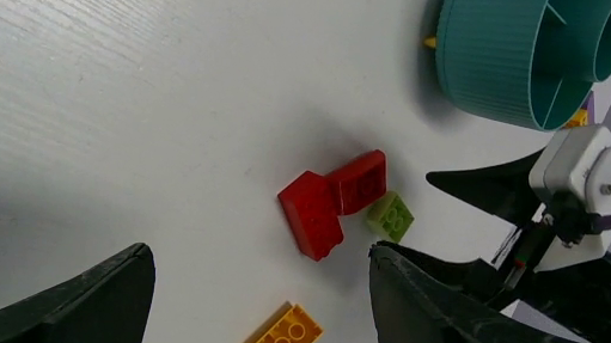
estimated depth of the teal dish located at <507, 37> - 327 mm
left or right the teal dish located at <507, 37> - right
